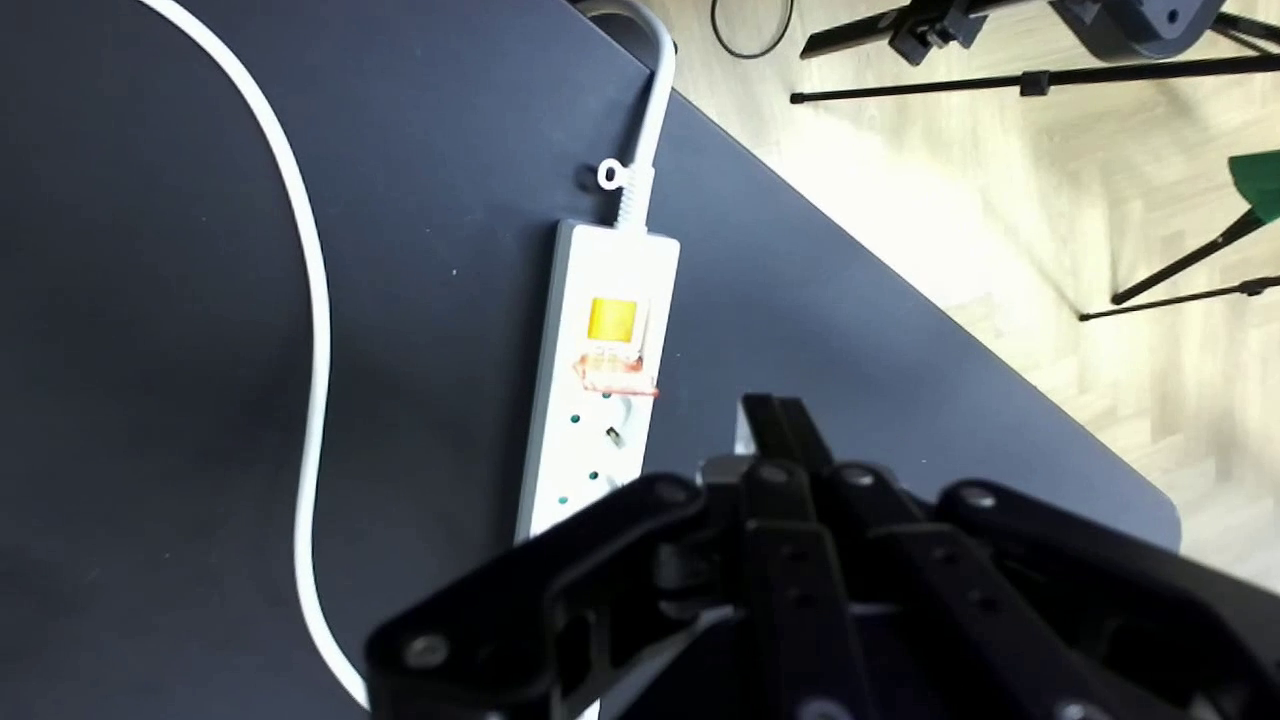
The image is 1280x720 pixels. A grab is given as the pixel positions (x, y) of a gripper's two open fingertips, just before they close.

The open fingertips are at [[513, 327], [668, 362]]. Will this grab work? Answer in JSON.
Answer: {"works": true}

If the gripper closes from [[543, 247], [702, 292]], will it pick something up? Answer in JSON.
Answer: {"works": false, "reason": "off_balance"}

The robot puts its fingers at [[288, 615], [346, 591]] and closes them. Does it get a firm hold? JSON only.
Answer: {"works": true}

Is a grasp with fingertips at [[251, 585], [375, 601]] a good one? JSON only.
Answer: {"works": true}

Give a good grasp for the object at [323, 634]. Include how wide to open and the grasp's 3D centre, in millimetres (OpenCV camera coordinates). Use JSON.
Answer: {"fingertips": [[277, 595], [344, 575]], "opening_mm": 30, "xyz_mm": [-160, 106, 352]}

